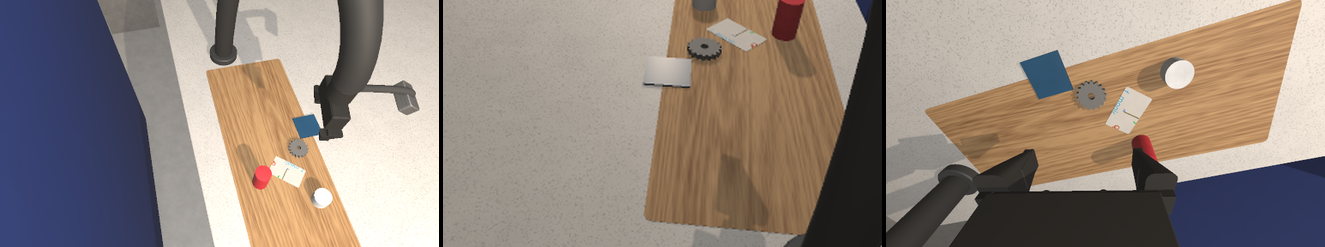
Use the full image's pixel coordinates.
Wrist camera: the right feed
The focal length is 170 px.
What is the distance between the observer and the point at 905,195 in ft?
1.50

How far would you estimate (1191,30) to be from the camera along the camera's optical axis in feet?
0.81

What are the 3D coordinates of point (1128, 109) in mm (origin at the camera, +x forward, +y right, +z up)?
(314, 43, 26)

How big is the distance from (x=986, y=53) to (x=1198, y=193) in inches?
28.81

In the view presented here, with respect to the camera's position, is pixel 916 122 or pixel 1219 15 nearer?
pixel 1219 15

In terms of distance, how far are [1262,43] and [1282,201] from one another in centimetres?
54.0

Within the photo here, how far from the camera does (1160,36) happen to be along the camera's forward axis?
252 millimetres

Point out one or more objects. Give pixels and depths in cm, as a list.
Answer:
- cap (1177, 73): 25.0 cm
- gear (1093, 89): 28.7 cm
- card (1128, 110): 31.5 cm
- tile (1047, 75): 28.2 cm

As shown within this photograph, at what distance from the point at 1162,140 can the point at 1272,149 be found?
0.24 m

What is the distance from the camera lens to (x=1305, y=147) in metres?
0.35

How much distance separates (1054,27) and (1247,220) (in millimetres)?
709

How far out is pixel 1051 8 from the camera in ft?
0.78

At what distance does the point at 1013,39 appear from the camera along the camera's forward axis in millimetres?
258

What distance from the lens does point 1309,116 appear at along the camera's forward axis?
317 millimetres

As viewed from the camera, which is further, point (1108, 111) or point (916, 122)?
point (916, 122)

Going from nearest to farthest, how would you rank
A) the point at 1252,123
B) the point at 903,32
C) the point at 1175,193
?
the point at 903,32 < the point at 1252,123 < the point at 1175,193

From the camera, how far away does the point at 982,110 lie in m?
0.32

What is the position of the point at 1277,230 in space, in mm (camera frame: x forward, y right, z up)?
(460, 474, -296)
